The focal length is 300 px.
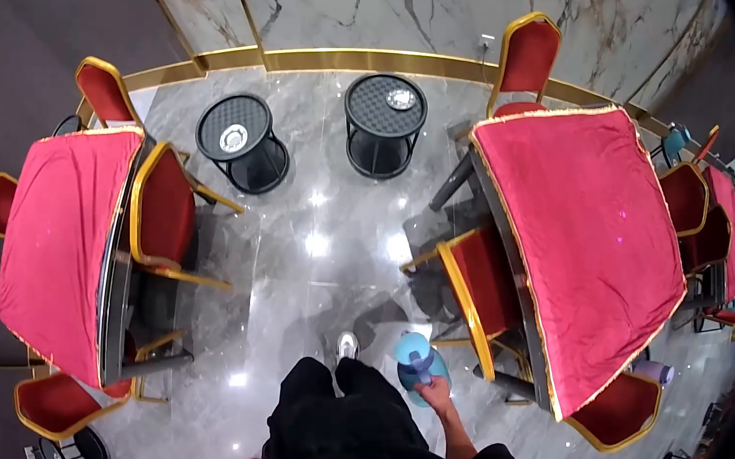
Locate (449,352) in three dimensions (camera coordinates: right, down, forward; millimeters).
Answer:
(424, 608, 1378)

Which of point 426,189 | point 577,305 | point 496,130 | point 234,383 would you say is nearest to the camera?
point 577,305

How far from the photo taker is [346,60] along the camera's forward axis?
1.775 meters

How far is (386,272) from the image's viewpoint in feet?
4.813

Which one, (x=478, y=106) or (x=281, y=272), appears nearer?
(x=281, y=272)

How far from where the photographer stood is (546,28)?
87.6 cm

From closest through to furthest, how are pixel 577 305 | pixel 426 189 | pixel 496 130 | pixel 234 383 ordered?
pixel 577 305, pixel 496 130, pixel 234 383, pixel 426 189

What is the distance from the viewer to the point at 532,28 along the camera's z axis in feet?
2.863

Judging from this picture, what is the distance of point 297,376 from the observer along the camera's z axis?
0.781 metres

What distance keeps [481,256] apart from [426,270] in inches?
17.20

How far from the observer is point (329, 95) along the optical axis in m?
1.676

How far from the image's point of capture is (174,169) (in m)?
0.813

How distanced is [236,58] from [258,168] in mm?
887

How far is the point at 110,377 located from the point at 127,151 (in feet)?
2.575

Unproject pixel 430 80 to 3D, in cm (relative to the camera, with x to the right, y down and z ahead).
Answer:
(42.3, -91.4, 168.1)

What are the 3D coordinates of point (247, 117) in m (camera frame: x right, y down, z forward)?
(-0.519, -0.494, 1.181)

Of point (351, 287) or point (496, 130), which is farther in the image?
point (351, 287)

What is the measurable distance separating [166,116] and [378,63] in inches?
59.15

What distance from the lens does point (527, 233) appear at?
779mm

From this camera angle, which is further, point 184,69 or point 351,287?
point 184,69

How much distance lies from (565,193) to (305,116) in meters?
1.408

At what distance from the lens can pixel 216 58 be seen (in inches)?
64.06

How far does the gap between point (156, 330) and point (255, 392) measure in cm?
61.3
